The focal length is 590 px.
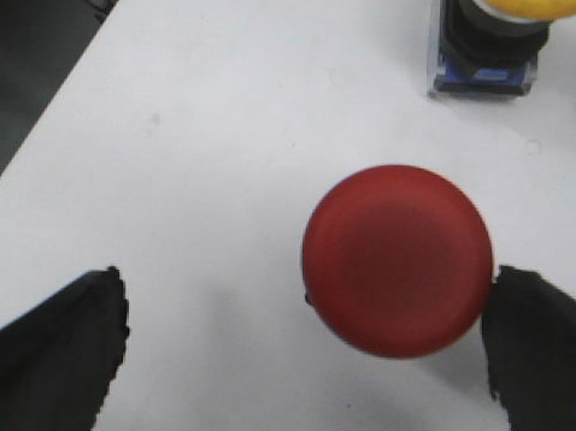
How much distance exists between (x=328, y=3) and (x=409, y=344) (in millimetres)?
131

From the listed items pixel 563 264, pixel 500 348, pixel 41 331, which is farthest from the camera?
pixel 563 264

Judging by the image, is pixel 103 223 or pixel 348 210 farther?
pixel 103 223

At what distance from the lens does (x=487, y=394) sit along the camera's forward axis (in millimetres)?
186

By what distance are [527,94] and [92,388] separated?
0.145 metres

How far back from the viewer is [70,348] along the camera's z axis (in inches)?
3.71

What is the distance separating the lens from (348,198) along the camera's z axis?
12.1 cm

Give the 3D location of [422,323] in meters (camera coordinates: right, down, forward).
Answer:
(0.026, 0.021, 0.116)

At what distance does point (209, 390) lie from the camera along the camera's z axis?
19.4 cm

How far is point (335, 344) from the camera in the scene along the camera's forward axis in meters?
0.192

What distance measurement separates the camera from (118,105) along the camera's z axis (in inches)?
8.04

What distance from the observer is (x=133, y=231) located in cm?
20.0

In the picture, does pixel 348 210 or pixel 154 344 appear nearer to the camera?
pixel 348 210

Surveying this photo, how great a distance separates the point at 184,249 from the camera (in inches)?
7.80

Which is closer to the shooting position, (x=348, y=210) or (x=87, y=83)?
(x=348, y=210)

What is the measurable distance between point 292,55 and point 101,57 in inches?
2.63

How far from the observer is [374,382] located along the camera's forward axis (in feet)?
0.622

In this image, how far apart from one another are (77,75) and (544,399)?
0.583ft

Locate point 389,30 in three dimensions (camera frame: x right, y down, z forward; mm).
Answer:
(35, -63, 198)

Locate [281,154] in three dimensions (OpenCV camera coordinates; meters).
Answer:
(-0.002, -0.020, 0.198)

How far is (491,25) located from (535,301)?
7.7 cm

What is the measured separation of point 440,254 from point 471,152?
8.6cm

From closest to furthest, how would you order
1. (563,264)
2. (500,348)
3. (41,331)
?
(41,331) → (500,348) → (563,264)
